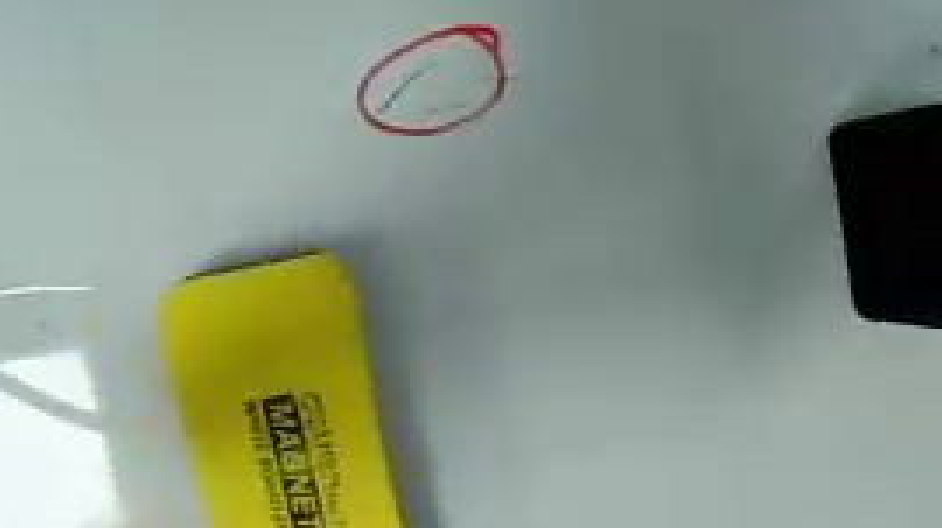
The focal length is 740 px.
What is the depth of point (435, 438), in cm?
20.8
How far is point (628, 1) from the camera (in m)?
0.214
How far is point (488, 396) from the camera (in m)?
0.210
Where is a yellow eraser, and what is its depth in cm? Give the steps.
Position in the image: (260, 337)
Edges: (198, 485), (383, 446)
Apparent size = √((383 − 198)² + (485 − 446)²) = 189 px
True size ≈ 4.7 cm
Depth = focal length × true size / apparent size = 740 × 4.7 / 189 = 18.4 cm
